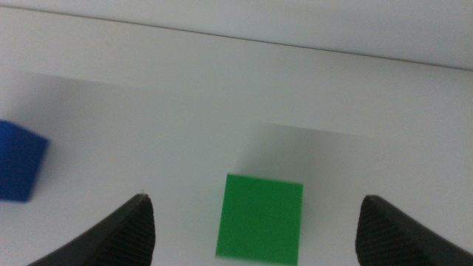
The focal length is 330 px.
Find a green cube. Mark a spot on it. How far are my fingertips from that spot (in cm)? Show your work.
Where the fingertips would meet: at (252, 224), depth ≈ 11.9 cm
Green cube: at (260, 219), depth ≈ 21.3 cm
Forward = object depth - fingertip depth = 21.3 - 11.9 = 9.4 cm
Right of the fingertips ≈ 1.1 cm
Down from the fingertips ≈ 2.2 cm
Distance = √(forward² + right² + down²) = √(9.4² + 1.1² + 2.2²) = 9.7 cm
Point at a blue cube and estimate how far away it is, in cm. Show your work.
Pixel: (21, 162)
Opposite edges: (24, 128), (24, 202)
Size in pixels = 202 - 128 = 74 px
True size ≈ 5.7 cm
Distance = focal length × true size / size in pixels = 330 × 5.7 / 74 = 25.4 cm
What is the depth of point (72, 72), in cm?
29.0
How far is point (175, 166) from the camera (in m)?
0.268
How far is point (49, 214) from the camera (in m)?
0.253
